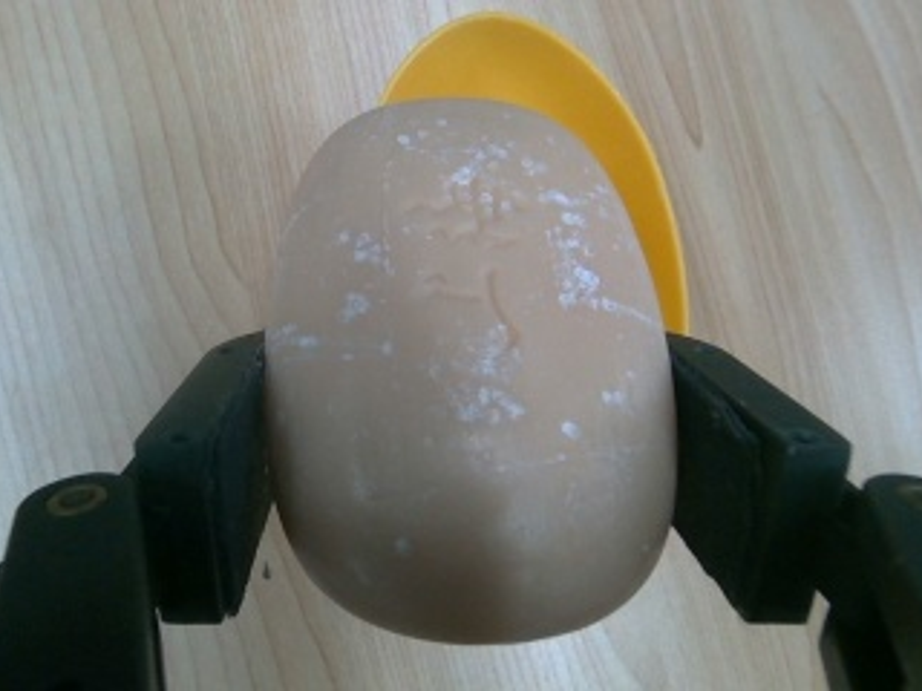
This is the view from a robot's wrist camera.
Operator: For a 2cm opening, is the pale beige oval soap bar narrow enough?
A: No
B: Yes
Robot: A
Operator: how far away is the pale beige oval soap bar from the camera in this shot
A: 12.2cm
B: 21.1cm
C: 7.1cm
Robot: C
Operator: Using depth, how far is the pale beige oval soap bar @ (x=473, y=404) from the yellow dish @ (x=494, y=59)?
A: 11.2cm
B: 20.4cm
Robot: A
